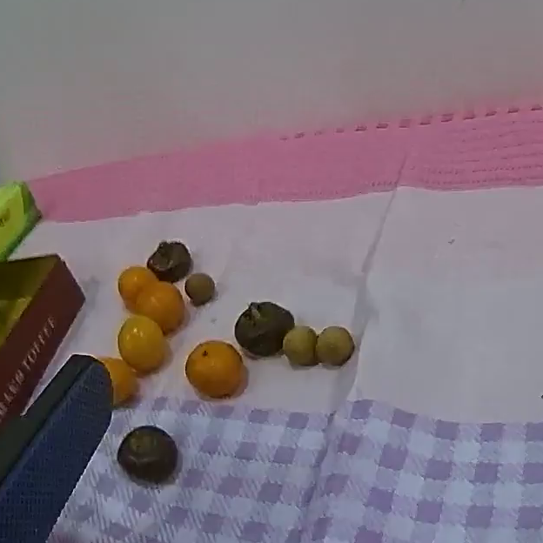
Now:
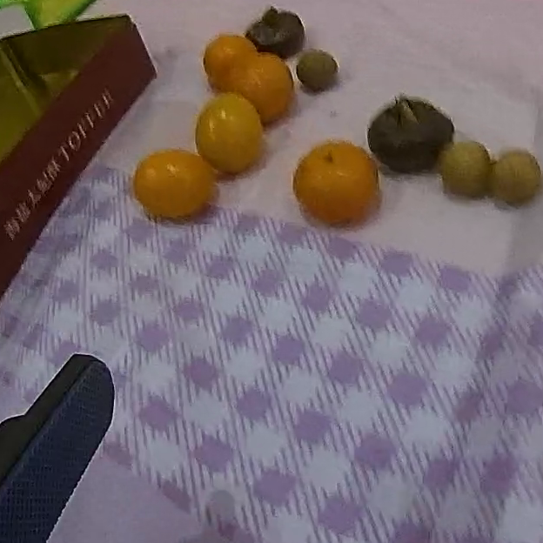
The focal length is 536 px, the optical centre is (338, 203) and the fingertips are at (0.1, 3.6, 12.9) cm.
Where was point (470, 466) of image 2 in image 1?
[309, 529]
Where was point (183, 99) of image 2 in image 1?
[106, 318]
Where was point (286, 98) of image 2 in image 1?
[179, 313]
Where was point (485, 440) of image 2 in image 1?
[314, 512]
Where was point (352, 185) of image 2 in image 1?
[223, 369]
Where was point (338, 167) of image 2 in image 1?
[211, 358]
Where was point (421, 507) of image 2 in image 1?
out of view
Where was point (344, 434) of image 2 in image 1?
[233, 525]
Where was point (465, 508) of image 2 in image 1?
out of view
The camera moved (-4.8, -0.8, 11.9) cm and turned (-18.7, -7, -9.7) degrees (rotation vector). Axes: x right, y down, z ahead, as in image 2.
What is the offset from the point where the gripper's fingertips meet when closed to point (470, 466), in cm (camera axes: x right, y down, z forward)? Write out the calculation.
Same point in image 1: (309, 529)
Lens distortion: too large to triangulate
Depth by eye ~ 15.9 cm
Right of the camera ~ 4.4 cm
Down from the camera ~ 8.7 cm
From the fingertips = (right, down, depth) - fingertips = (4.4, 8.7, 15.9) - (0.1, 3.6, 12.9) = (4.3, 5.1, 3.0) cm
Between the fingers? no
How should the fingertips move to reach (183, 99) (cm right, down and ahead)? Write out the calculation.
Same point in image 1: (106, 318)
Lens distortion: too large to triangulate
Depth by eye ~ 34.6 cm
Right of the camera ~ -10.4 cm
Down from the camera ~ -7.0 cm
From the fingertips = (right, down, depth) - fingertips = (-10.4, -7.0, 34.6) - (0.1, 3.6, 12.9) = (-10.5, -10.6, 21.7) cm
Between the fingers? no
